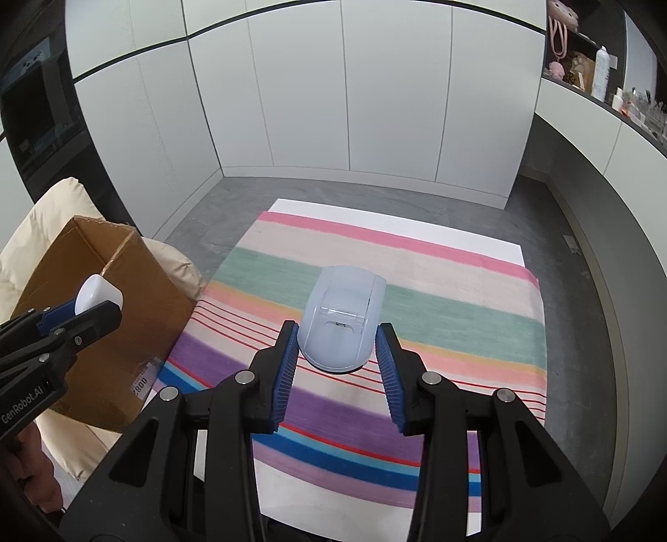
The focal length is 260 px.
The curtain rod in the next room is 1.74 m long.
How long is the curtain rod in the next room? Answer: The curtain rod is 1.74 m long.
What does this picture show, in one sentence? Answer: A black gripper with blue finger pads is at a pale translucent case above a table covered with a colourful cloth.
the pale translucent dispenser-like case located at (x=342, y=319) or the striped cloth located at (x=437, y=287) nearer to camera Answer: pale translucent dispenser-like case
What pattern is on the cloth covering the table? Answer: The cloth has multicoloured stripes.
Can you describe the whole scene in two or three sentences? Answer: A black gripper reaches over a cloth-covered table, with a pale, rounded case between its blue-padded fingers. On the left, another gripper holds a white object near an open cardboard box and a cream padded seat. White cabinets line the back of the room above a grey floor, and a shelf or counter with bottles and other small items is at the upper right.
